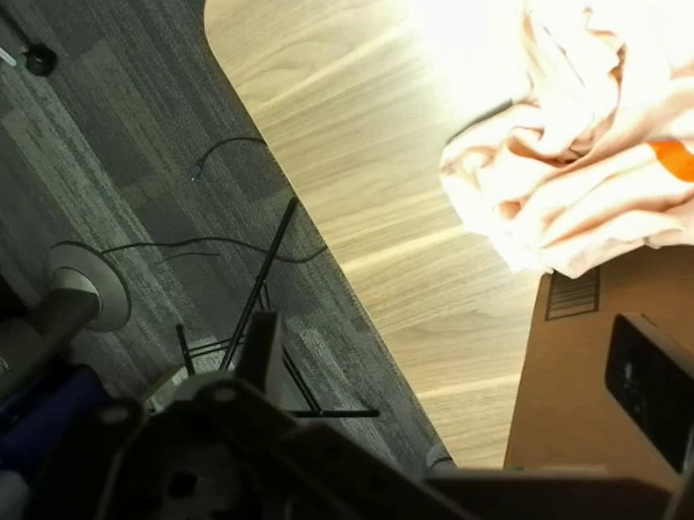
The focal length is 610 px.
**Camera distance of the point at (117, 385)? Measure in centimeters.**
The depth is 213 cm.

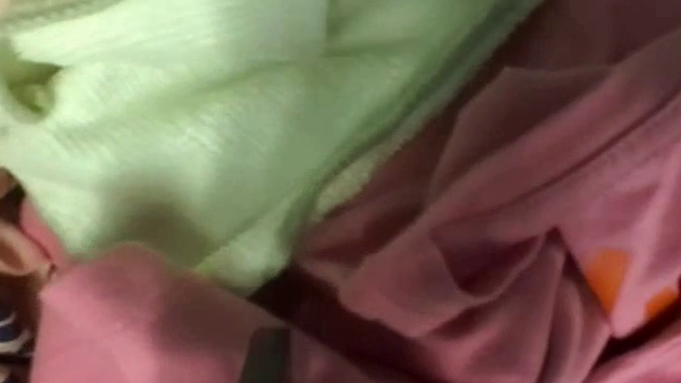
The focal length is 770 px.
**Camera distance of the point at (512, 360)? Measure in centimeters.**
The depth is 16 cm.

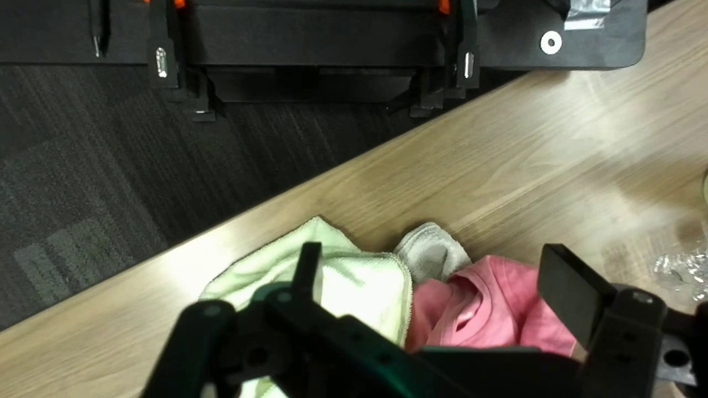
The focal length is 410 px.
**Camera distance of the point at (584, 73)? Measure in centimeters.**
The depth is 43 cm.

